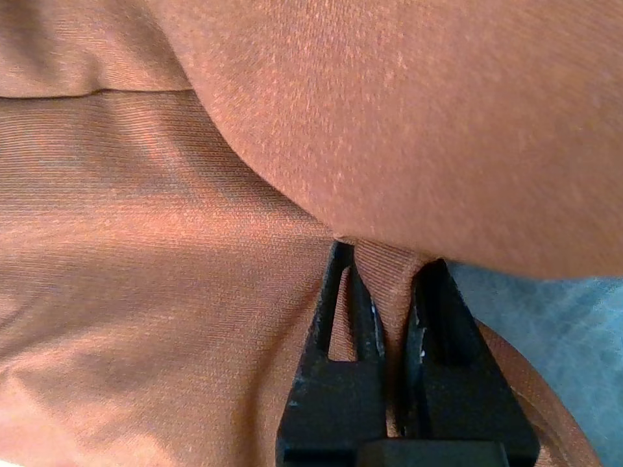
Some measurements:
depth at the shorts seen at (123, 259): 13.9 centimetres.
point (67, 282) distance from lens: 14.6 centimetres.
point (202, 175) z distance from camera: 12.6 centimetres.
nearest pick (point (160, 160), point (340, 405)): Point (340, 405).
